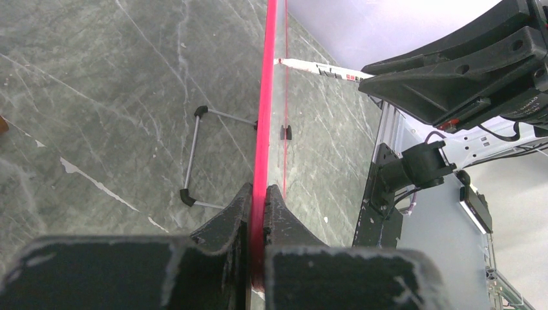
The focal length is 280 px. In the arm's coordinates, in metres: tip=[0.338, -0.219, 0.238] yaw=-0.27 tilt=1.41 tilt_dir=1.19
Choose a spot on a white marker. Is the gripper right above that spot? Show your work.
White marker: pixel (347, 74)
Where the gripper would land: (155, 248)
Error right in the picture: about 0.086 m
Error up in the picture: about 0.130 m
Picture right, in the arm's axes = (cos(yaw), sin(yaw)) = (cos(-0.27), sin(-0.27)) = (0.964, -0.267)
Picture up, in the arm's axes = (-sin(yaw), cos(yaw)) = (0.267, 0.964)
Move = error right * picture right + error up * picture up = 0.086 * (0.964, -0.267) + 0.130 * (0.267, 0.964) = (0.118, 0.102) m
Goal = tip + move = (0.338, -0.219) + (0.118, 0.102) = (0.456, -0.117) m
Length of the move = sqrt(0.118^2 + 0.102^2) = 0.156 m
Lined up (within 0.02 m)? 0.156 >= 0.02, so no
